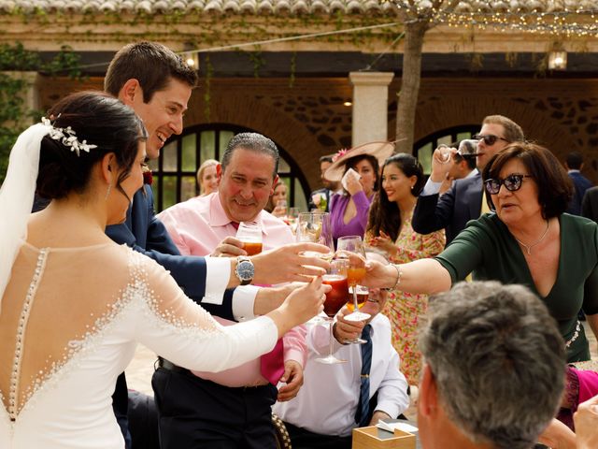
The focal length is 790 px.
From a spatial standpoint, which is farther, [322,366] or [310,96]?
[310,96]

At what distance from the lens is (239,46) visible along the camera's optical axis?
40.3 ft

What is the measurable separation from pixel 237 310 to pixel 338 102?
11.9 m

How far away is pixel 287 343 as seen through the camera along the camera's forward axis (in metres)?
3.04

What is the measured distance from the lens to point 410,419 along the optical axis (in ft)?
18.9

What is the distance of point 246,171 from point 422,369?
5.51ft

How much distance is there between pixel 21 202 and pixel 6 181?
112 mm

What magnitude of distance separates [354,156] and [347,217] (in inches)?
36.1

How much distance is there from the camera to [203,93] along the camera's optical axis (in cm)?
1428

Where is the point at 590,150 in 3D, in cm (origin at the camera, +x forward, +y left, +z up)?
(1409, -519, 132)

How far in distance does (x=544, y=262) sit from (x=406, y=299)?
2749 mm

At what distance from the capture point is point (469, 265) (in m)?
3.05

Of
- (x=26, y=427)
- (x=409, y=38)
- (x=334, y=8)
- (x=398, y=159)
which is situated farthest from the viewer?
(x=334, y=8)

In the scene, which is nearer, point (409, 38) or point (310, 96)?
point (409, 38)

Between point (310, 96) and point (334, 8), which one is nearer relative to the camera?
point (334, 8)

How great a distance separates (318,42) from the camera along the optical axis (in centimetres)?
1233

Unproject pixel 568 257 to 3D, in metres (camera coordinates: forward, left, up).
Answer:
(3.05, -1.04, -0.13)

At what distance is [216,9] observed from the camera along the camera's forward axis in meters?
12.0

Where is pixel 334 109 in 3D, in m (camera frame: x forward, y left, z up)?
(14.27, -0.65, 2.06)

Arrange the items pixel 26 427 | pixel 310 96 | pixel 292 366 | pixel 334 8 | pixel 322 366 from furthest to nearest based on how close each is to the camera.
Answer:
pixel 310 96, pixel 334 8, pixel 322 366, pixel 292 366, pixel 26 427

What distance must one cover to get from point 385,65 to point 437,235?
7060mm

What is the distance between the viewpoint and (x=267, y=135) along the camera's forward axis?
1452 cm

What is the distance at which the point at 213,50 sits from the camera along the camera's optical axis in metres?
12.0
